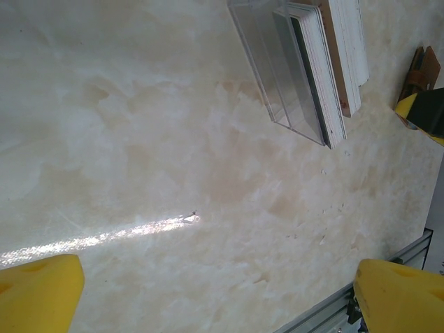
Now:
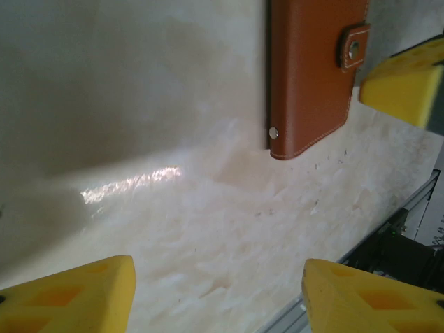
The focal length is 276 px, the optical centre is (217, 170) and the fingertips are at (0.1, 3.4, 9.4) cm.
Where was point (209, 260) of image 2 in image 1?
[260, 259]
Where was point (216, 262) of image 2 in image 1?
[264, 261]
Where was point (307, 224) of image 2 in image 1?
[317, 251]
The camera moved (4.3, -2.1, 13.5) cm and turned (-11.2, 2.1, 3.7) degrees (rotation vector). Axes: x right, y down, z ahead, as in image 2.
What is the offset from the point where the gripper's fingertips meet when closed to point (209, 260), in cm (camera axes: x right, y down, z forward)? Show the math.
Same point in image 1: (260, 259)
Lens distortion: small
With the camera's turn undone = (260, 259) rotated by (11.2, -2.1, -3.7) degrees = (252, 200)
Shift in y = 200 - 260 = -60 px
Pixels from centre = 200 - 170 = 30 px
Depth = (focal length * move down - pixels from centre * move ahead) / shift = (276 * (-2.1) - 30 * 13.5) / (-60) = (-579.6 - 405) / (-60) = -984.6 / (-60) = 16.4 cm
Right of the camera = (x - centre x) * depth / focal length = (209 - 217) * 16.4 / 276 = -0.5 cm
Down from the camera = (y - centre y) * depth / focal length = (260 - 170) * 16.4 / 276 = 5.3 cm
From the fingertips = (right, down, depth) - fingertips = (-0.5, 5.3, 16.4) - (0.1, 3.4, 9.4) = (-0.6, 1.9, 7.0) cm
Between the fingers? no
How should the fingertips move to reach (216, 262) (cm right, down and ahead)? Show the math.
Same point in image 1: (264, 261)
Lens distortion: small
With the camera's turn undone = (264, 261) rotated by (11.2, -2.1, -3.7) degrees = (256, 201)
Shift in y = 201 - 262 = -61 px
Pixels from centre = 201 - 170 = 31 px
Depth = (focal length * move down - pixels from centre * move ahead) / shift = (276 * (-2.1) - 31 * 13.5) / (-61) = (-579.6 - 418.5) / (-61) = -998.1 / (-61) = 16.4 cm
Right of the camera = (x - centre x) * depth / focal length = (216 - 217) * 16.4 / 276 = -0.1 cm
Down from the camera = (y - centre y) * depth / focal length = (262 - 170) * 16.4 / 276 = 5.5 cm
From the fingertips = (right, down, depth) - fingertips = (-0.1, 5.5, 16.4) - (0.1, 3.4, 9.4) = (-0.2, 2.1, 7.0) cm
Between the fingers? no
